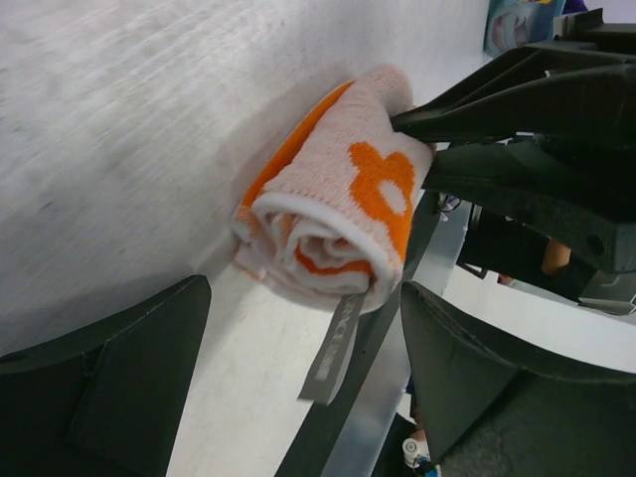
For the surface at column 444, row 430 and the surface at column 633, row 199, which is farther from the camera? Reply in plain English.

Of the two, the surface at column 444, row 430 and the surface at column 633, row 199, the farther is the surface at column 633, row 199.

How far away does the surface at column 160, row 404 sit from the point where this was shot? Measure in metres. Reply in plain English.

From where the picture was taken, the surface at column 160, row 404 is about 0.107 meters away.

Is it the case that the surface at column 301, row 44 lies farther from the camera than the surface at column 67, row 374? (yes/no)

Yes.

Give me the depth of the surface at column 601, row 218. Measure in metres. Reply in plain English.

The surface at column 601, row 218 appears at a camera distance of 0.129 meters.

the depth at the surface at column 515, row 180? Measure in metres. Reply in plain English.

The scene depth at the surface at column 515, row 180 is 0.160 meters.

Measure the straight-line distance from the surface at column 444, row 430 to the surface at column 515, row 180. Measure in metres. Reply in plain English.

The surface at column 515, row 180 lies at a distance from the surface at column 444, row 430 of about 0.108 meters.

